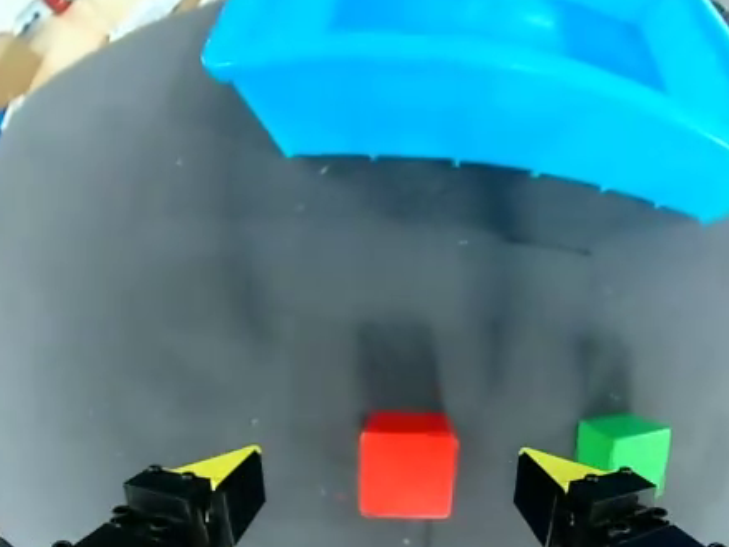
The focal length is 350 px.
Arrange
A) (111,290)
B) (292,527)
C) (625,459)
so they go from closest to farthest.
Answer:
(625,459) → (292,527) → (111,290)

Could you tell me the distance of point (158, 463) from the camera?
128 mm

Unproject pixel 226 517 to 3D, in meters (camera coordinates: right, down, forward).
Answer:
(-0.039, 0.063, 0.071)

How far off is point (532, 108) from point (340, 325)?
10.2cm

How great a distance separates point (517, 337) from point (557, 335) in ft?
0.059

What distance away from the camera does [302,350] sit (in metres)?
0.131

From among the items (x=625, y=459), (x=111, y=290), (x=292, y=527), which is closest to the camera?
(x=625, y=459)

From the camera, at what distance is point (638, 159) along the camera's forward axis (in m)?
0.096

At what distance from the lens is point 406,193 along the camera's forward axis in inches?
5.43

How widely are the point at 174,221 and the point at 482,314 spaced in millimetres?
142

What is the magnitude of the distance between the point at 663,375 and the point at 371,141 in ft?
0.549

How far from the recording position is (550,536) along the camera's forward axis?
59 millimetres

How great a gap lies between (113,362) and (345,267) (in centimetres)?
12.6

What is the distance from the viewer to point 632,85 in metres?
0.065

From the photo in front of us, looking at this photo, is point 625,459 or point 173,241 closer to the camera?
point 625,459

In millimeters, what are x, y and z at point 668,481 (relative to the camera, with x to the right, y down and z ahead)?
(156, 100, 103)

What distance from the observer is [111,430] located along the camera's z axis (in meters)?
0.132

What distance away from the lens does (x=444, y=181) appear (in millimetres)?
138

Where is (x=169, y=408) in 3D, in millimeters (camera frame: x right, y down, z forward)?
(-89, 57, 132)

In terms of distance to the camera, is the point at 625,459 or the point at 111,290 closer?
the point at 625,459

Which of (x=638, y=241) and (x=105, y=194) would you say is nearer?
(x=638, y=241)

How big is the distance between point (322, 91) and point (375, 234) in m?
0.059

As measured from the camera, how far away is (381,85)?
0.303 feet
